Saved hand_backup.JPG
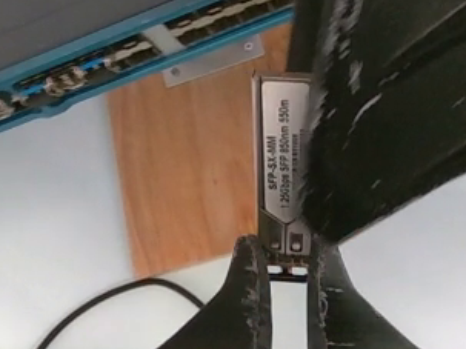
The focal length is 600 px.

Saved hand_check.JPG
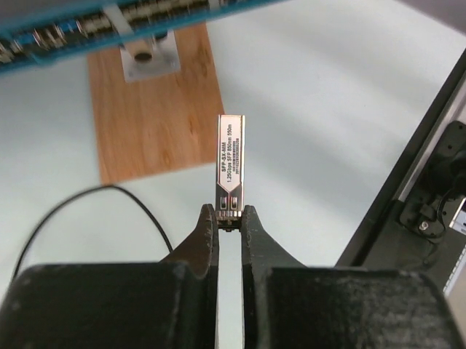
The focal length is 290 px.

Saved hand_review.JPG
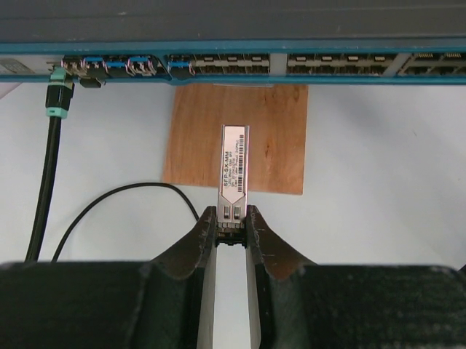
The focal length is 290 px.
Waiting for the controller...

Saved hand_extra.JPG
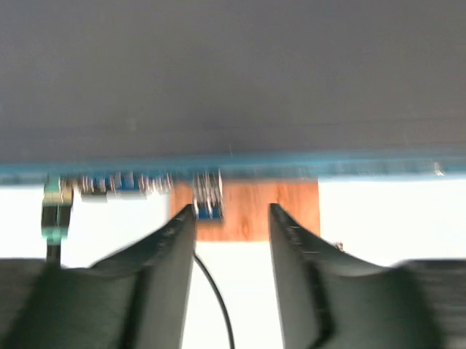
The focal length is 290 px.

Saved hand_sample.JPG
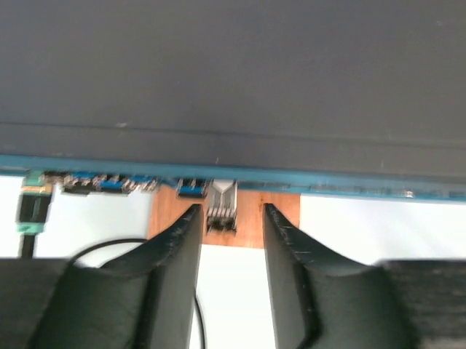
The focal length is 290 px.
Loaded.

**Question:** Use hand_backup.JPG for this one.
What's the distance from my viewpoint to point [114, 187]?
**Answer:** Around 58.5 cm.

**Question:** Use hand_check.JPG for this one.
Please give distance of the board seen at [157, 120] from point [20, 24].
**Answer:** About 30.3 cm apart.

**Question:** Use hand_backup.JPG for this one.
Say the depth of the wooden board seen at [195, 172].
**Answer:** It's 55.6 cm away.

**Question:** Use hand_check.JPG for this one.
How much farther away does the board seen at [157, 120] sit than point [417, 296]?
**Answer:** 44.6 cm more distance.

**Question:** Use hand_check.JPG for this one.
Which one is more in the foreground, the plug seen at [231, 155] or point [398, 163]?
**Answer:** It's the plug seen at [231, 155].

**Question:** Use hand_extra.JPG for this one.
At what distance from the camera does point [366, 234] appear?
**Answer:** Depth: 41.2 cm.

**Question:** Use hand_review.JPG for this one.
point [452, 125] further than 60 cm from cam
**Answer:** no

